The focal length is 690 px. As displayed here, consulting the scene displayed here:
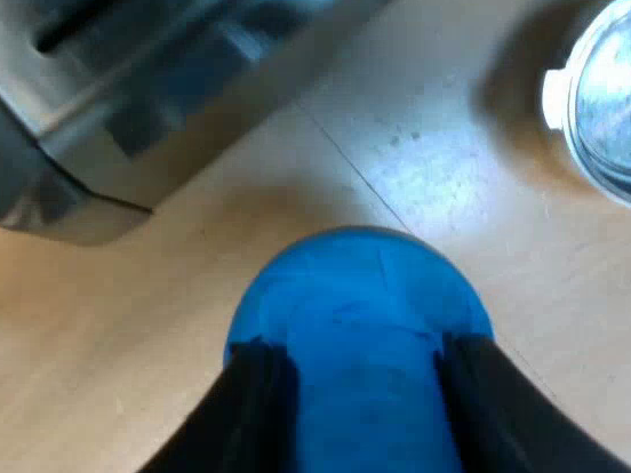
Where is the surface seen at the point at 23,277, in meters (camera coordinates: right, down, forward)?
(-0.085, 0.012, 0.207)

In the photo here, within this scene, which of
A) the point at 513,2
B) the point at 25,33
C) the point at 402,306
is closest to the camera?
the point at 402,306

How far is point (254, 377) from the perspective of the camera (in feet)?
0.333

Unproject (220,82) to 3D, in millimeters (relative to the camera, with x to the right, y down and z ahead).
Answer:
(-20, -33, 150)

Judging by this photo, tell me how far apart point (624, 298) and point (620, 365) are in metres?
0.022

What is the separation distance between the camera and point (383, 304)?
0.116 m

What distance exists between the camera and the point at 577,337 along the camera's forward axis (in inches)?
8.52

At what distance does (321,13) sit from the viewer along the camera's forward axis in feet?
0.497

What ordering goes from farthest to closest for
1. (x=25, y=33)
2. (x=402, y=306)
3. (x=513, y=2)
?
1. (x=513, y=2)
2. (x=25, y=33)
3. (x=402, y=306)

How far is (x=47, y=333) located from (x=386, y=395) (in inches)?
5.76

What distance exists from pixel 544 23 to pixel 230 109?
0.101 meters

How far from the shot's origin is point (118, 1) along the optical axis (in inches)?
5.64

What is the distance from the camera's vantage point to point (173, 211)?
206 mm

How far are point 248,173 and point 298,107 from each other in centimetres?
2.4

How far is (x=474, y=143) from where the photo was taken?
0.207 metres

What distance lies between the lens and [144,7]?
5.65 inches

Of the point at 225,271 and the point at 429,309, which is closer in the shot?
the point at 429,309

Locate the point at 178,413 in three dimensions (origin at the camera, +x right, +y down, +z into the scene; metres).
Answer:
(-0.042, 0.054, 0.214)

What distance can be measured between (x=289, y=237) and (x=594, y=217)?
0.094 m

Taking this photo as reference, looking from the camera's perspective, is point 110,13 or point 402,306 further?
point 110,13

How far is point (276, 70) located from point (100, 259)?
84 millimetres

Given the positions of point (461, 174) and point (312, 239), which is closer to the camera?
point (312, 239)

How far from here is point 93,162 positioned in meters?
0.149
